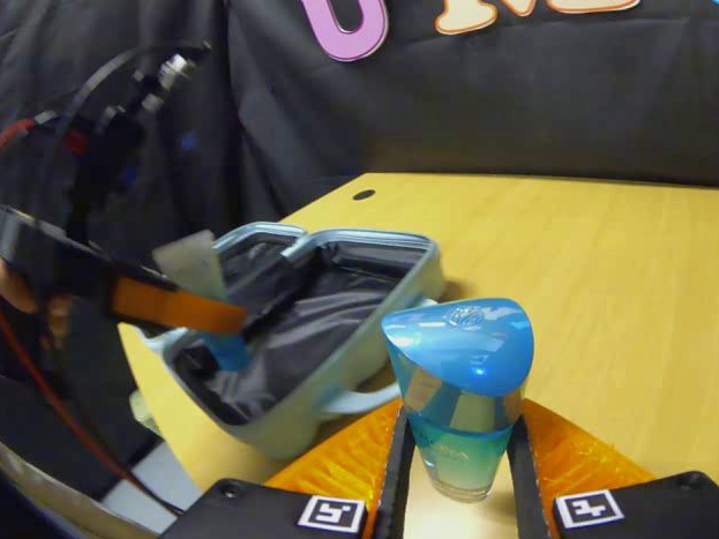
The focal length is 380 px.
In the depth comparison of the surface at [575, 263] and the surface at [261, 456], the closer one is the surface at [261, 456].
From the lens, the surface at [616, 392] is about 23.7 cm away.
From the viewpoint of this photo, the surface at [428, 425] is 11.1 cm away.
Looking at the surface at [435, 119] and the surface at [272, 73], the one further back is the surface at [272, 73].
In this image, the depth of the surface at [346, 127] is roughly 90.5 cm.
